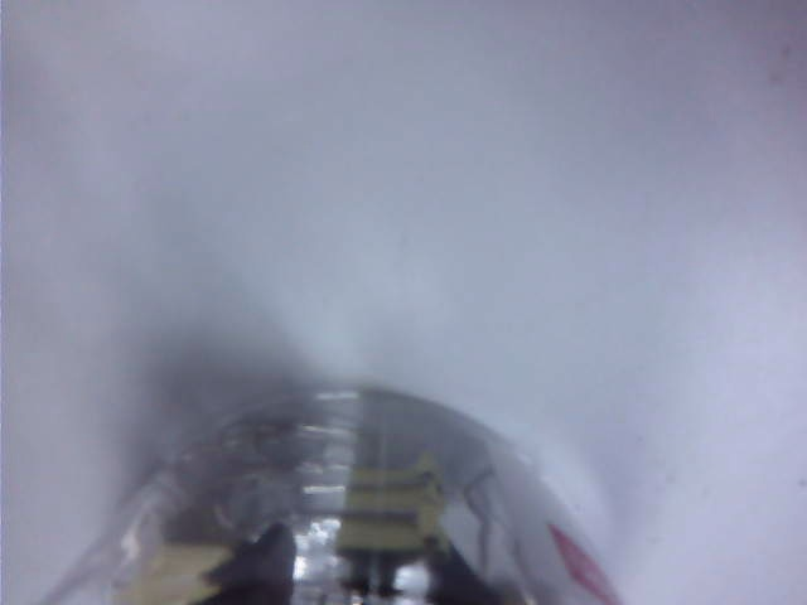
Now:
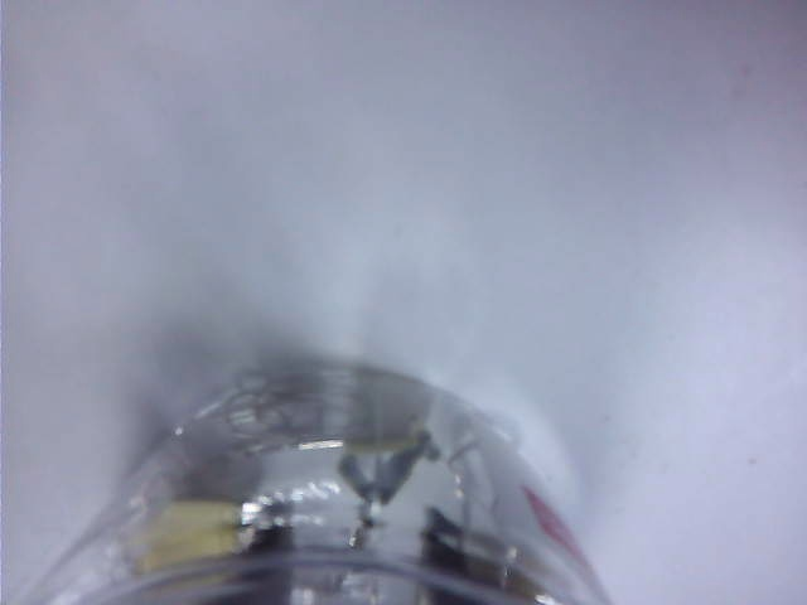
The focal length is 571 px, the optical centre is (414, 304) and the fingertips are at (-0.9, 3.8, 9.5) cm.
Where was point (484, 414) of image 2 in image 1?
[502, 436]
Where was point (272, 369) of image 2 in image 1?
[267, 394]
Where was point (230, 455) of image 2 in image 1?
[226, 490]
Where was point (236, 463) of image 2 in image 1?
[233, 499]
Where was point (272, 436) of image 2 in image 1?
[270, 469]
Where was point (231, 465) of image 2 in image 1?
[227, 502]
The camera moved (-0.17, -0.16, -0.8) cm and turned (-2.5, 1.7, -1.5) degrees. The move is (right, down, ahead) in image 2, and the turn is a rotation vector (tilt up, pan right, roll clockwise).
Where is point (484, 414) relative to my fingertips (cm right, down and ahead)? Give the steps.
Same point in image 1: (502, 436)
Lens distortion: small
With the camera's turn undone = (502, 436) rotated by (2.5, -1.7, 1.5) degrees = (481, 412)
Parallax in x = 481 - 484 = -3 px, too small to triangulate
Depth by eye ~ 11.8 cm
Right of the camera = (x - centre x) * depth / focal length = (484 - 414) * 11.8 / 571 = 1.4 cm
Down from the camera = (y - centre y) * depth / focal length = (414 - 304) * 11.8 / 571 = 2.3 cm
From the fingertips = (right, down, depth) - fingertips = (1.4, 2.3, 11.8) - (-0.9, 3.8, 9.5) = (2.3, -1.5, 2.3) cm
Would the fingertips close on that exact spot? no
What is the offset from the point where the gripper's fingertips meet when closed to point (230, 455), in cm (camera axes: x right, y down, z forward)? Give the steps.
Same point in image 1: (226, 490)
Lens distortion: small
With the camera's turn undone = (226, 490) rotated by (2.5, -1.7, 1.5) degrees = (205, 459)
Parallax in x = 205 - 230 = -25 px
Pixels from centre = 205 - 414 = -209 px
Depth = (focal length * move right - pixels from centre * move ahead) / parallax = (571 * (-0.17) - (-209) * (-0.8)) / (-25) = (-97.07 - 167.2) / (-25) = -264.27 / (-25) = 10.6 cm
Right of the camera = (x - centre x) * depth / focal length = (230 - 414) * 10.6 / 571 = -3.4 cm
Down from the camera = (y - centre y) * depth / focal length = (455 - 304) * 10.6 / 571 = 2.8 cm
From the fingertips = (right, down, depth) - fingertips = (-3.4, 2.8, 10.6) - (-0.9, 3.8, 9.5) = (-2.5, -1.0, 1.1) cm
Would the fingertips close on that exact spot? maybe
